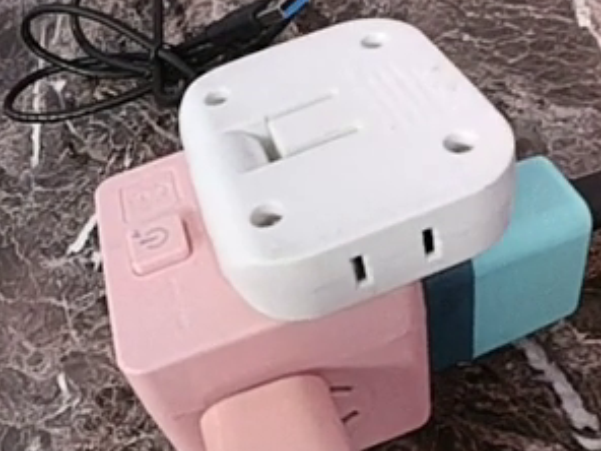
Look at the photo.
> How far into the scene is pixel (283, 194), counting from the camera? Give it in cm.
That's 12.0 cm.
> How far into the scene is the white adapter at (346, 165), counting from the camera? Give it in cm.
That's 12.1 cm.
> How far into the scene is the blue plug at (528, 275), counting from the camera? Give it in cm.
That's 14.9 cm.
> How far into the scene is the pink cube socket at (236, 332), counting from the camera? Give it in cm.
That's 12.2 cm.
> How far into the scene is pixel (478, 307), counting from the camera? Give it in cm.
That's 15.2 cm.
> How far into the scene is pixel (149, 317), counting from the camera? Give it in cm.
That's 12.8 cm.
